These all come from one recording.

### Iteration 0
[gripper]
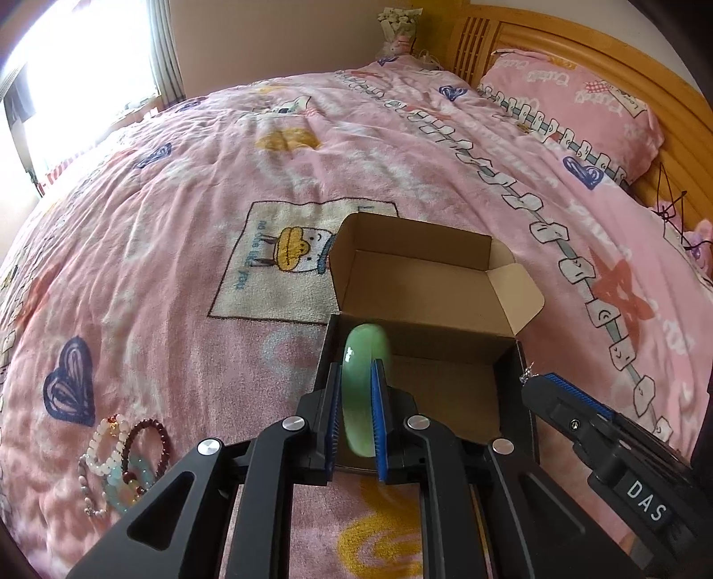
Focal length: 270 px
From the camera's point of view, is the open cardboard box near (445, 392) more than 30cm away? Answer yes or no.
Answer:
No

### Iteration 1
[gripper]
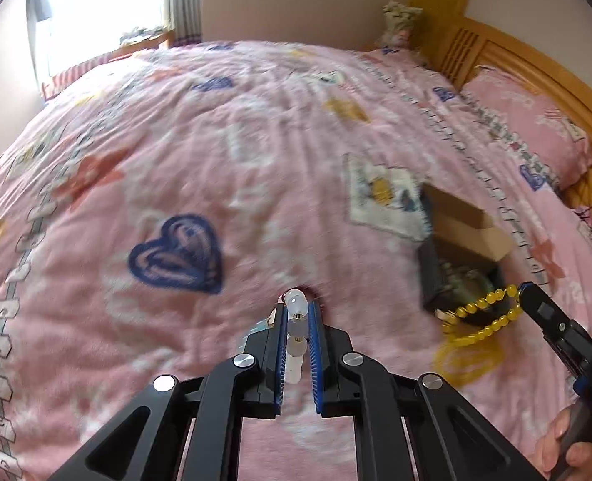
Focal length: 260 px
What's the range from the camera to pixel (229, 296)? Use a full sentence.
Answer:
The camera's distance to pixel (229, 296) comes out to 27.1cm.
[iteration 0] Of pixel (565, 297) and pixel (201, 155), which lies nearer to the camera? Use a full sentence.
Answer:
Between pixel (565, 297) and pixel (201, 155), the one that comes first in depth is pixel (565, 297).
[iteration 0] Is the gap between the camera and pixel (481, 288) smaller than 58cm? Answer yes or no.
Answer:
Yes
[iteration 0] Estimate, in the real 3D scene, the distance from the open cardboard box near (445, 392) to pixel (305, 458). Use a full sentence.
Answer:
Between the open cardboard box near (445, 392) and pixel (305, 458), the distance is 15.7cm.
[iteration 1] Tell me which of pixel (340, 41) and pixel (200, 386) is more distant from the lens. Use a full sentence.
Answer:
Depth comparison of pixel (340, 41) and pixel (200, 386): the farther is pixel (340, 41).
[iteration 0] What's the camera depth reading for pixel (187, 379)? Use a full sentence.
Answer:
In camera coordinates, pixel (187, 379) has a depth of 19.2cm.
